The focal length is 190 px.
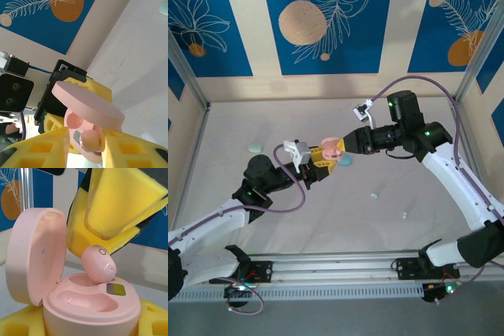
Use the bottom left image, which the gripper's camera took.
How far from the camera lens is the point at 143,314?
7.3 centimetres

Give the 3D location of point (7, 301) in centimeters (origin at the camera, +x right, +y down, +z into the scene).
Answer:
(-22.6, 14.6, 56.9)

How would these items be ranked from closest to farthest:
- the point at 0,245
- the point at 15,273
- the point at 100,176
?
the point at 15,273
the point at 100,176
the point at 0,245

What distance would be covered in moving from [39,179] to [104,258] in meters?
0.777

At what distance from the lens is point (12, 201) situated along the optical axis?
0.773m

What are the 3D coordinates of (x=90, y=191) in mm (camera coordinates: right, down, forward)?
(3, -33, 101)

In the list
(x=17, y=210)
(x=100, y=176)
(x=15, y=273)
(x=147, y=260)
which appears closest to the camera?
(x=15, y=273)

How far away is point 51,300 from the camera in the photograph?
0.070 m

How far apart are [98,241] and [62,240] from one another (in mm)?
28

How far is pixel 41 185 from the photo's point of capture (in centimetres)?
78.5

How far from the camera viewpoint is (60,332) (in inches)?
2.55

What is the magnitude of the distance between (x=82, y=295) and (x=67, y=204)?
729 millimetres

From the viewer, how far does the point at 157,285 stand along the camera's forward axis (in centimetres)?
73.5

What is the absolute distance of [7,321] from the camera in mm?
71

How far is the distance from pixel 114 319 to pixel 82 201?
0.303ft

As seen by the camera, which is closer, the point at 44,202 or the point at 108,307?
the point at 108,307

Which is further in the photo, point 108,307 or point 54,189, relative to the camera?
point 54,189

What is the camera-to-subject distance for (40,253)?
0.255ft

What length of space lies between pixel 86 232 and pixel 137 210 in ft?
0.132

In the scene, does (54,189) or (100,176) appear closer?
(100,176)

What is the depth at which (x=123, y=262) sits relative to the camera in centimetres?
76.0

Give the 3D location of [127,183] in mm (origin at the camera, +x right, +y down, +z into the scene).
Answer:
(20, -32, 85)

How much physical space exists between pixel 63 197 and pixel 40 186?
116 mm
